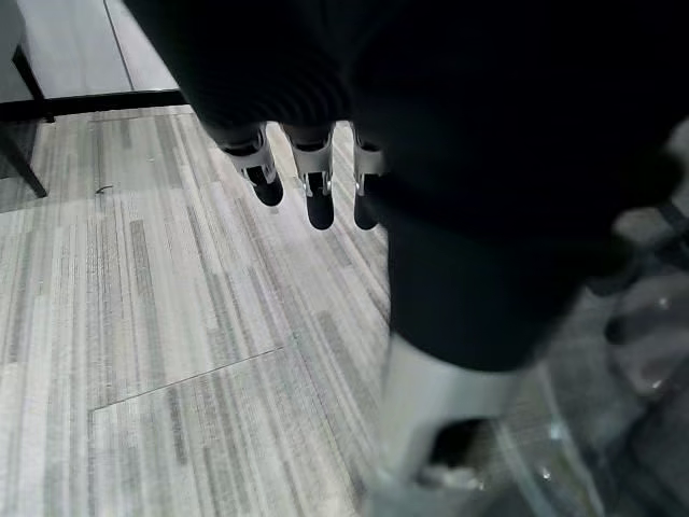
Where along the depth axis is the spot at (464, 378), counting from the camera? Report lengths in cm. ~10.6 centimeters
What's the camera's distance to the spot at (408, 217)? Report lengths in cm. ~8.2 centimeters
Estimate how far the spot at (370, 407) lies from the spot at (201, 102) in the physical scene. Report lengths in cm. ~50.7 centimeters
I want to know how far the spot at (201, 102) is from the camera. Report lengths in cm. ~7.6 centimeters
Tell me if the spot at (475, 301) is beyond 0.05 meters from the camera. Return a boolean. true
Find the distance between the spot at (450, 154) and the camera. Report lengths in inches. ~2.5 inches
